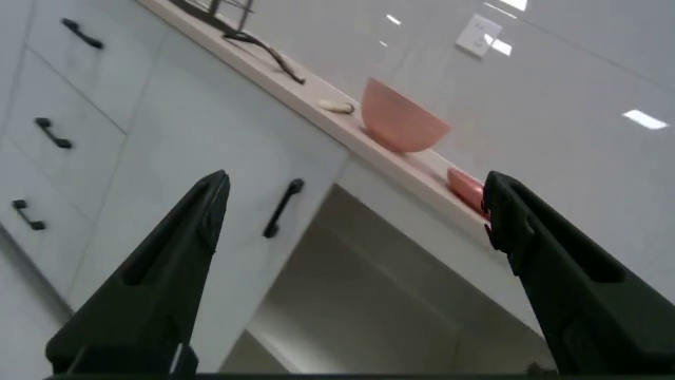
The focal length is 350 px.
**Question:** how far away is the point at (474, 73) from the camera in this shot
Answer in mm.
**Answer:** It's 929 mm away.

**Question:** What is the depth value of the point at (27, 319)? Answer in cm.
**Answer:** 78.5 cm.

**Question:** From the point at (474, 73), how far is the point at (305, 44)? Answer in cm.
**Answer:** Estimated: 54.6 cm.

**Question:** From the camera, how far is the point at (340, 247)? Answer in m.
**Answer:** Close to 0.932 m.

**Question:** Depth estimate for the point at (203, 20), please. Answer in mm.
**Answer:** The depth is 635 mm.

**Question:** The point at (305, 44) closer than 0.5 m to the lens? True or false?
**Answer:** False

